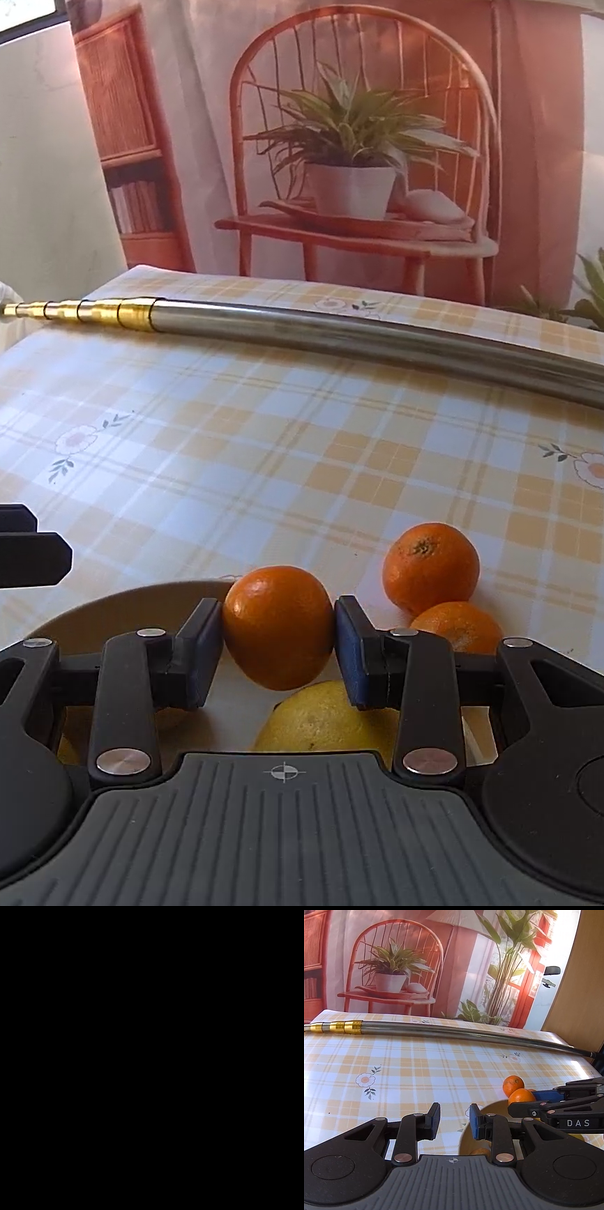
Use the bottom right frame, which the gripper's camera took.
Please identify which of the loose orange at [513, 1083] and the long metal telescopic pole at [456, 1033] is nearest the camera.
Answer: Closer: the loose orange
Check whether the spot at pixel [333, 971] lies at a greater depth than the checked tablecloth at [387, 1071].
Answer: yes
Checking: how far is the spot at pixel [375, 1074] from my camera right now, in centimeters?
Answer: That's 25.4 cm.
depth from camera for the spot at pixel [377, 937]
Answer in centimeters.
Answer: Maybe 52.3 cm.
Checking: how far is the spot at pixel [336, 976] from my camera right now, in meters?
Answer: Around 0.574 m.
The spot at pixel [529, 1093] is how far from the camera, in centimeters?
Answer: I'd say 20.2 cm.
